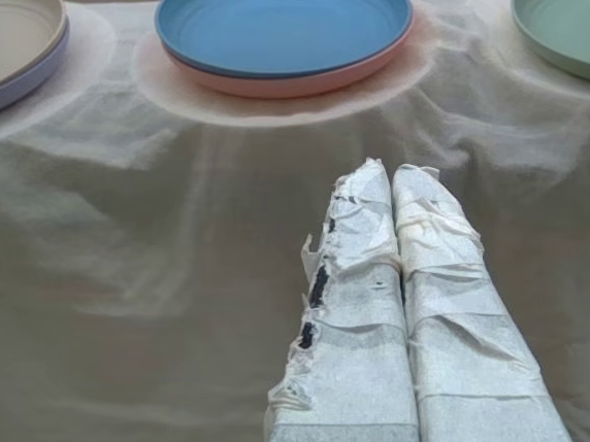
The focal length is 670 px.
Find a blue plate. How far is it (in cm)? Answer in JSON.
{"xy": [271, 18], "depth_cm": 53.9}
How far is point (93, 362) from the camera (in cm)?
45.2
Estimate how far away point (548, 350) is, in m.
0.510
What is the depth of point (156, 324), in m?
0.450
